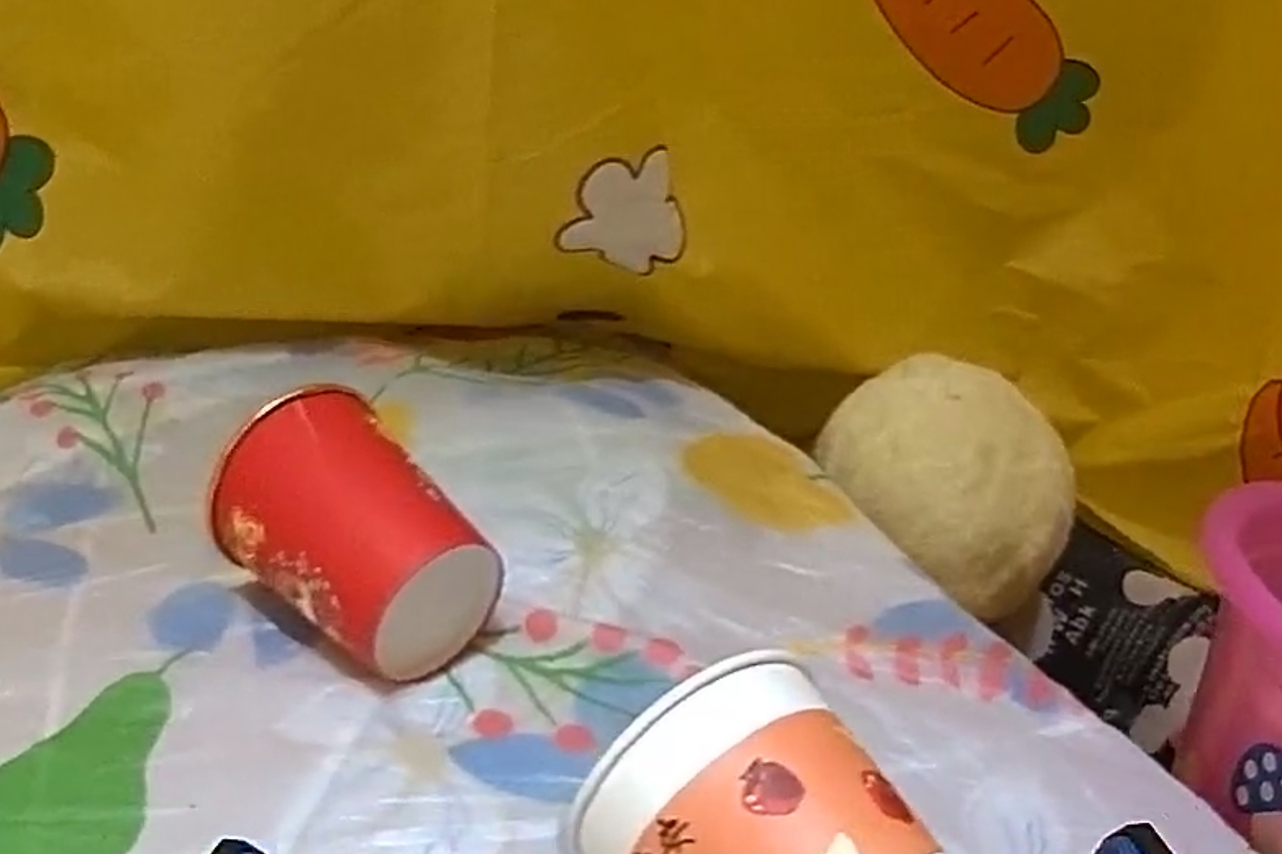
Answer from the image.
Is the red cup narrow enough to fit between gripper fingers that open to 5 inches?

yes

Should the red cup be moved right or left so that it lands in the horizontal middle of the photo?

right

